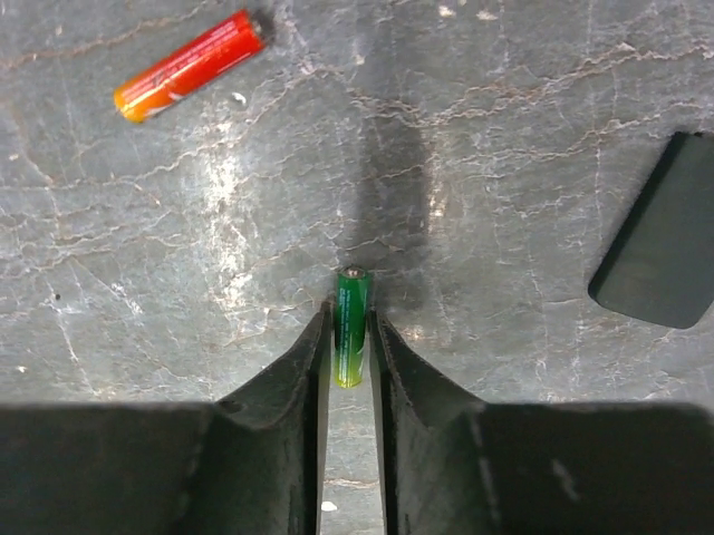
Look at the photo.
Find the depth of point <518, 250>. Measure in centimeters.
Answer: 14.0 cm
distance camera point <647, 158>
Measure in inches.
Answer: 5.0 in
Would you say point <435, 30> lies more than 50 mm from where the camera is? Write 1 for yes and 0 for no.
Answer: 1
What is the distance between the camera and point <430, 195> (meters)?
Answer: 0.133 m
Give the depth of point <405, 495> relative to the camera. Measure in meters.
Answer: 0.063 m
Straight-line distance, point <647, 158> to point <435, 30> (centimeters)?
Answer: 7.3 cm
